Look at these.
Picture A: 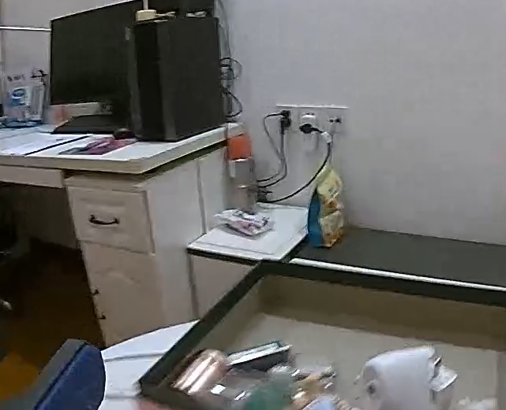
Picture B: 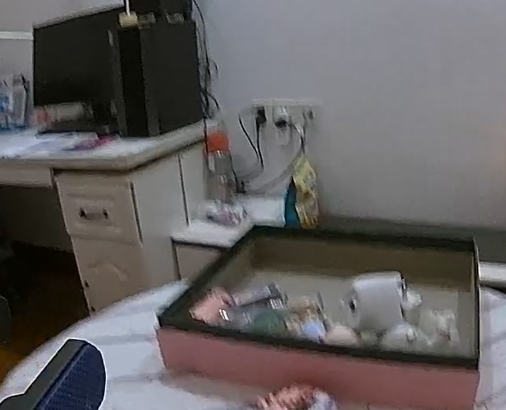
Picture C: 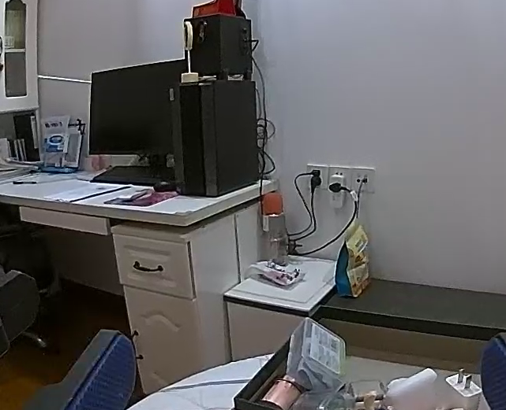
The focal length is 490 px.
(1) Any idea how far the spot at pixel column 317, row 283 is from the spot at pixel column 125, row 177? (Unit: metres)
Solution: 0.87 m
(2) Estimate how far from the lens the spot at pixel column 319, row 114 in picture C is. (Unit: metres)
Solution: 1.63 m
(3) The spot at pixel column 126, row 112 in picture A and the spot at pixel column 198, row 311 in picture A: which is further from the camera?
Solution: the spot at pixel column 126, row 112 in picture A
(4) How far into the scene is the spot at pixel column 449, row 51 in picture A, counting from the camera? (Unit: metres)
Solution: 1.24 m
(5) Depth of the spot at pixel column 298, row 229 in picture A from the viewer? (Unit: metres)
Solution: 1.46 m
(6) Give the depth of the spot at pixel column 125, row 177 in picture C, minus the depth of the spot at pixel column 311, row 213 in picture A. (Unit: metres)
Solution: 0.48 m
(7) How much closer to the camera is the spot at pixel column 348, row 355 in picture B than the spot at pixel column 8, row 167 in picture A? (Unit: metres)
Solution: 1.13 m
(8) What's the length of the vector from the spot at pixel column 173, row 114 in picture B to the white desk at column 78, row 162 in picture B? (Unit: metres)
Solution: 0.35 m
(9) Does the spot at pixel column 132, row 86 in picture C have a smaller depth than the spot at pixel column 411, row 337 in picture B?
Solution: no
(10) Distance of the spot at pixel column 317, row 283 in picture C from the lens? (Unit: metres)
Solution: 1.52 m
